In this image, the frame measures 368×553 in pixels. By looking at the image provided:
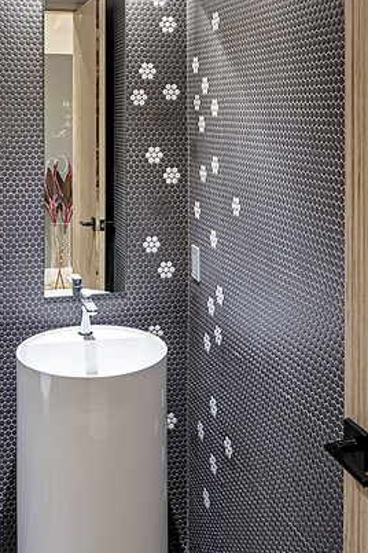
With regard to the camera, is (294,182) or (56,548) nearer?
(294,182)

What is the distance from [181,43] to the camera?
9.13 ft

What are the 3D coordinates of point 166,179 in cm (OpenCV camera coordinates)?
(-6, -33, 280)

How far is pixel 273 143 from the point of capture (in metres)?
1.99

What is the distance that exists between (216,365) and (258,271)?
1.67 ft

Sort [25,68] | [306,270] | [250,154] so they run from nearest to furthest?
[306,270]
[250,154]
[25,68]

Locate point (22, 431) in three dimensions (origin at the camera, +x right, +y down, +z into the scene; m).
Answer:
(-0.47, 0.45, 2.32)

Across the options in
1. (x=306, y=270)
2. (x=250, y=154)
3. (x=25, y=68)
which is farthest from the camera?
(x=25, y=68)

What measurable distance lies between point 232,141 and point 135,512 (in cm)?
108

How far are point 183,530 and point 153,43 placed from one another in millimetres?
1707

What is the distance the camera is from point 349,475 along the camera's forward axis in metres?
1.21

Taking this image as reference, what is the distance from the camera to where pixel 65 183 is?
270 cm

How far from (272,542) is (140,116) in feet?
4.78

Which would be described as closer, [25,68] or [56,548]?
[56,548]

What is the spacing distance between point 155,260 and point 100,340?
37cm

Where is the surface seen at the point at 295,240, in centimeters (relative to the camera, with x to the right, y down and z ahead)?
(25, -8, 186)

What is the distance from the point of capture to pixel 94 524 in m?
2.18

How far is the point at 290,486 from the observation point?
193cm

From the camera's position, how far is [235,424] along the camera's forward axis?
2347mm

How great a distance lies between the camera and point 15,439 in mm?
2724

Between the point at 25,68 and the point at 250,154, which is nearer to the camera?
the point at 250,154

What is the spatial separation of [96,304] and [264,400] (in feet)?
2.87

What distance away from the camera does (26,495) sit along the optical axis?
229 cm
